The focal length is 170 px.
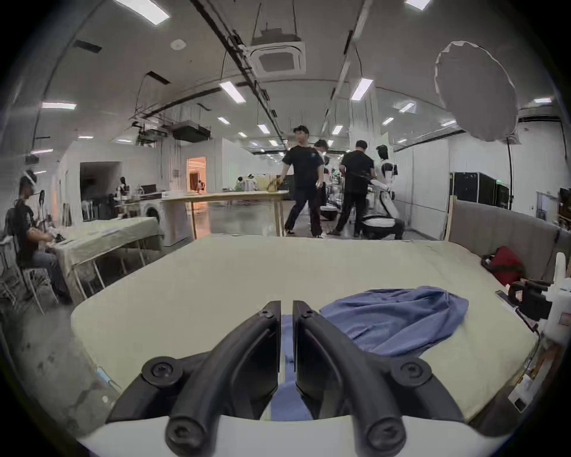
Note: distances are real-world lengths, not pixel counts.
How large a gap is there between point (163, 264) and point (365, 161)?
2697 mm

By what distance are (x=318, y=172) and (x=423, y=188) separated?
209.6 cm

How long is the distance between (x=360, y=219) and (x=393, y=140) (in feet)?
23.185

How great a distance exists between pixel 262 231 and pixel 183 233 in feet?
4.730

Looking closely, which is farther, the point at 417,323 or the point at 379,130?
the point at 379,130

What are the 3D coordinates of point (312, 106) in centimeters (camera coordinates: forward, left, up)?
(622.7, -120.4, 549.9)

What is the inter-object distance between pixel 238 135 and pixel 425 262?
8.622 meters

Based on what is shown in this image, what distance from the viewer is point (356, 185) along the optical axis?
2.355 m

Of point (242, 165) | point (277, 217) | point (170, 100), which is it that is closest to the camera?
point (277, 217)

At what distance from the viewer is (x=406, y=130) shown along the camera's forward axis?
6002 millimetres

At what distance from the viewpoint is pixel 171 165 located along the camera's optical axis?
6.039 metres

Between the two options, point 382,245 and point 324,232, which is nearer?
point 382,245

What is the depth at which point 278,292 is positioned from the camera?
1.801ft

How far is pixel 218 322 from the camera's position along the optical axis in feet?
1.292

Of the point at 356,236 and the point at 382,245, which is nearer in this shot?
the point at 382,245

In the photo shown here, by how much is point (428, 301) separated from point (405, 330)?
124 mm

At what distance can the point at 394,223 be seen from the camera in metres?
2.265

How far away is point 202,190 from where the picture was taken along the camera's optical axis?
7.012 metres

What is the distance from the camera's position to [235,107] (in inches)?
233.07

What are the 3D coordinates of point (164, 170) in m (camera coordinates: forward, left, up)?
(5.895, 5.317, 2.571)

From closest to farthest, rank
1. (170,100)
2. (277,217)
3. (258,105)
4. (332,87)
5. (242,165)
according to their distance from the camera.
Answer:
(277,217) → (170,100) → (332,87) → (258,105) → (242,165)

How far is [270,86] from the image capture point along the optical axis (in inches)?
199.69

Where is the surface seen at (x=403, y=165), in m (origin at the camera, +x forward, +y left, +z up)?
(2.989, -2.599, 1.402)
